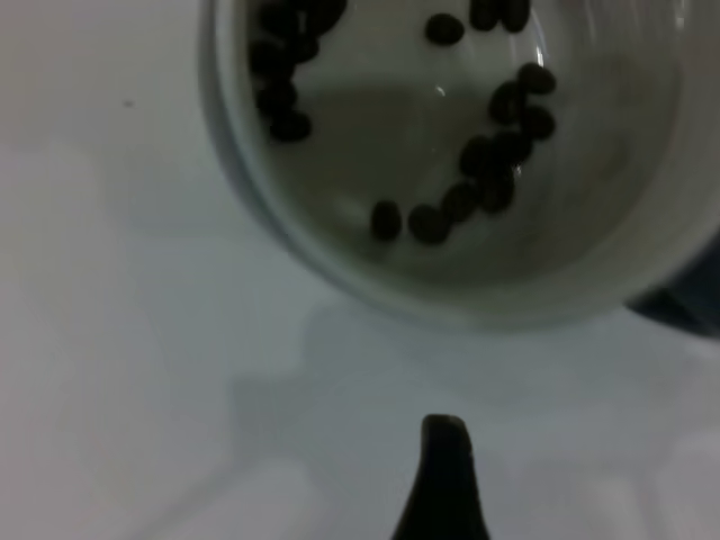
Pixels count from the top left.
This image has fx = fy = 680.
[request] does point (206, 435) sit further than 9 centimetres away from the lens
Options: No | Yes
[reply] Yes
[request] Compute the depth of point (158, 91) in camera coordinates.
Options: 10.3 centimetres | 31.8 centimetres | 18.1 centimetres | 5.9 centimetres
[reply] 18.1 centimetres
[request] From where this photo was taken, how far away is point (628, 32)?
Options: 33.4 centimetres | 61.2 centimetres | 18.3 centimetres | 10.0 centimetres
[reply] 18.3 centimetres
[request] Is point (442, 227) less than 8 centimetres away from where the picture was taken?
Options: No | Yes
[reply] No
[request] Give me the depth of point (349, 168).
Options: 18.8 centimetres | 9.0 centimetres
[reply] 18.8 centimetres
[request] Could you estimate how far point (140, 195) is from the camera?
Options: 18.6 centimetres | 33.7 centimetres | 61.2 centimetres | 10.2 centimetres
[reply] 18.6 centimetres
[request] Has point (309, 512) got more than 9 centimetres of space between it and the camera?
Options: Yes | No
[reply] Yes
